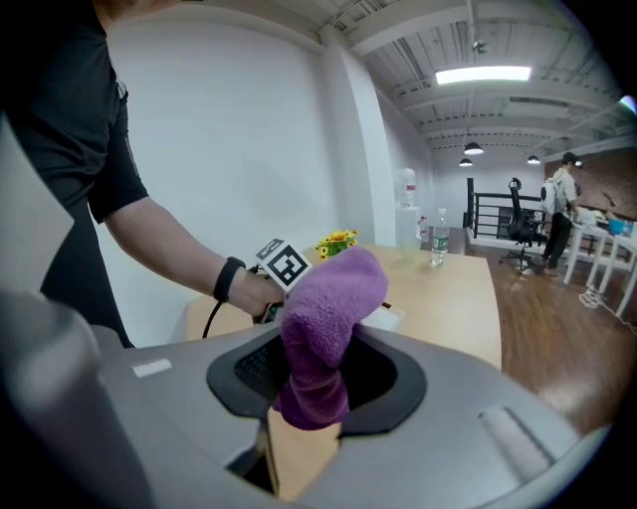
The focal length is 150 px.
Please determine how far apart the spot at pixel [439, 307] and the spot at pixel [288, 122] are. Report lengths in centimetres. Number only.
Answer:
125.3
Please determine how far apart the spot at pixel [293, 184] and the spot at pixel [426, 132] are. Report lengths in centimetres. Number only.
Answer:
479.4
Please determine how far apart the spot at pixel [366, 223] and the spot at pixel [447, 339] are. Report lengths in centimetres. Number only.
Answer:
109.8
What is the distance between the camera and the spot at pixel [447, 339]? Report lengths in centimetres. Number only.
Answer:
24.9
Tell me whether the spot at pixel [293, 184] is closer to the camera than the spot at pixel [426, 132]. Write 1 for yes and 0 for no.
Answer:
1
